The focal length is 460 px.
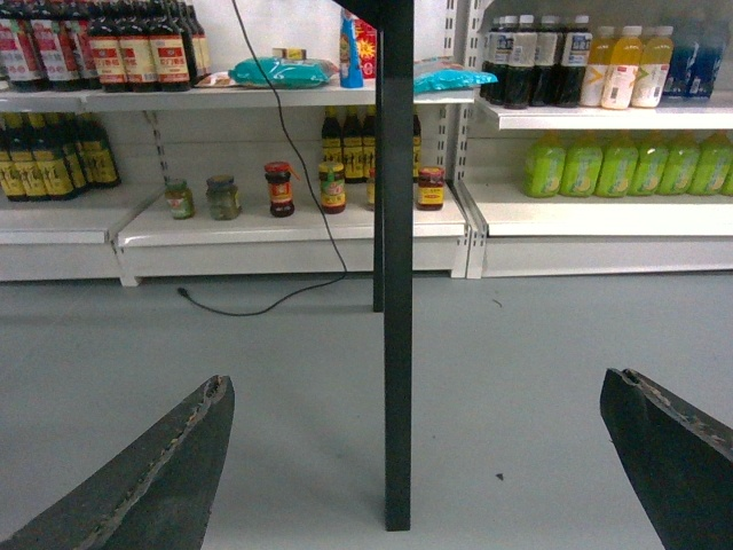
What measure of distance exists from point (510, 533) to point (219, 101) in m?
1.025

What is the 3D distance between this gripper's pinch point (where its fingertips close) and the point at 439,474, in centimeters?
70.0

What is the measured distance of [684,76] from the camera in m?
1.247

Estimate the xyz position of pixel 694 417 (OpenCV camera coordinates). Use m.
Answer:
(0.059, 0.025, 0.084)

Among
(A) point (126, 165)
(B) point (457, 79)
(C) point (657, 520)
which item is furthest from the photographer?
(A) point (126, 165)

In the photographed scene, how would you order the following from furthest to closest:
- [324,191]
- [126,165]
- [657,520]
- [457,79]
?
1. [126,165]
2. [324,191]
3. [457,79]
4. [657,520]

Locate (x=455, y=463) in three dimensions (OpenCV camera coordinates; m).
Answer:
(0.132, 0.297, 0.750)

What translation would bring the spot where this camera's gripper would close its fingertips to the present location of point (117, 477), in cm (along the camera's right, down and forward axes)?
(-4.8, 0.7, -3.2)

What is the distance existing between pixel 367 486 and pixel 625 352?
0.645 meters

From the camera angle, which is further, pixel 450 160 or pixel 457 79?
pixel 450 160

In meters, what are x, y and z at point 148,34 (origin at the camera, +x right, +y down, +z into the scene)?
(-0.505, -0.553, 1.019)

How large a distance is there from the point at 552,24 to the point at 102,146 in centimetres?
130.7

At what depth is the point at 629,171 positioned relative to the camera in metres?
1.294

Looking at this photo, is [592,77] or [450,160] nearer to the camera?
[592,77]

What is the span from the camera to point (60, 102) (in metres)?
1.048

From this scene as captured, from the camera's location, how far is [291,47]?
1305 millimetres

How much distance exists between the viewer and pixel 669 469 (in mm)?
81

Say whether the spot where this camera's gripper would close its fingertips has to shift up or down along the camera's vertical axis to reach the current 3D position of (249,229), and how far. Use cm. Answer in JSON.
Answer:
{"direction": "up", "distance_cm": 15.8}

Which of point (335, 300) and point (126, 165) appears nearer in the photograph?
point (335, 300)

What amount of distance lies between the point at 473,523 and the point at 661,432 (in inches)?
26.35

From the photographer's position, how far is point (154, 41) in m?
1.018

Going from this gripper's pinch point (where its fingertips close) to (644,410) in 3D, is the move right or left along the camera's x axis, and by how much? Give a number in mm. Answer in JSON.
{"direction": "right", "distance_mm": 42}

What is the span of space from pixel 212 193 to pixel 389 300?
0.792 metres

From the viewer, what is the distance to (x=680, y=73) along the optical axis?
124.8 centimetres

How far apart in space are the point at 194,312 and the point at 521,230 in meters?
0.854

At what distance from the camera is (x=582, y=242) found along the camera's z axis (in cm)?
121.4

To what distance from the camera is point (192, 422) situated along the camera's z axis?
0.081 metres
